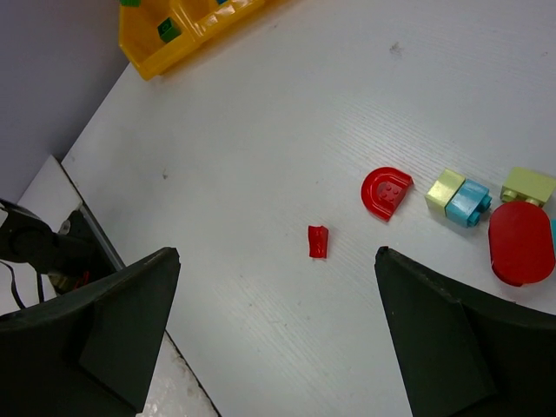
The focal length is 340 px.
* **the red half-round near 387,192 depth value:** 329 millimetres.
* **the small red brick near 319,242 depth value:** 356 millimetres.
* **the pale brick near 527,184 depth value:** 264 millimetres.
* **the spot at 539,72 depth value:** 310 millimetres.
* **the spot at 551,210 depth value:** 277 millimetres.
